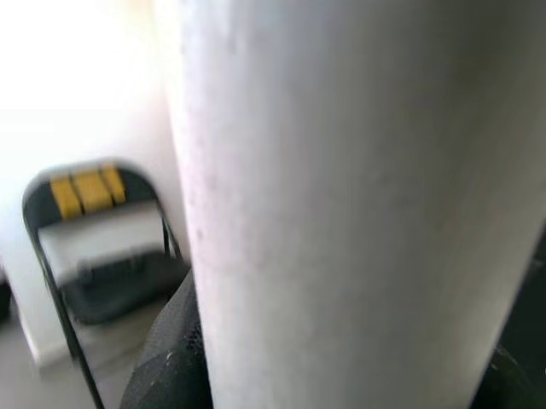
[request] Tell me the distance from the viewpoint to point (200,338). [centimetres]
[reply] 6.8 centimetres
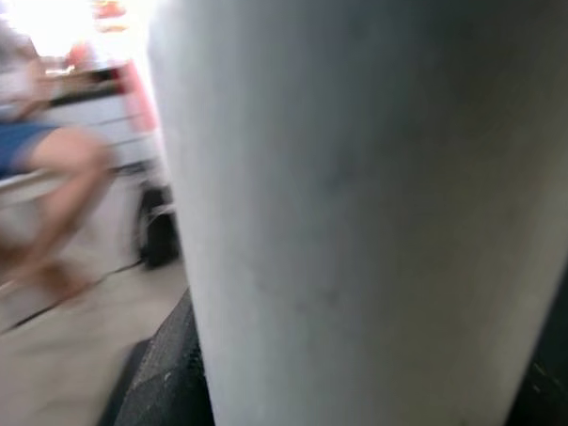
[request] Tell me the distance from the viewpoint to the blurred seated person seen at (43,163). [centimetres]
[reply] 94.8 centimetres
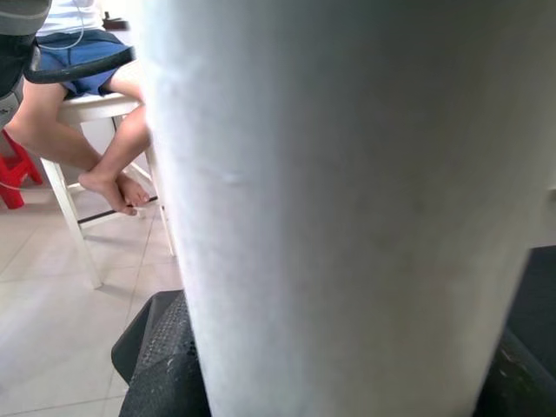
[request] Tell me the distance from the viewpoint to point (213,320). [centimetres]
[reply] 6.2 centimetres
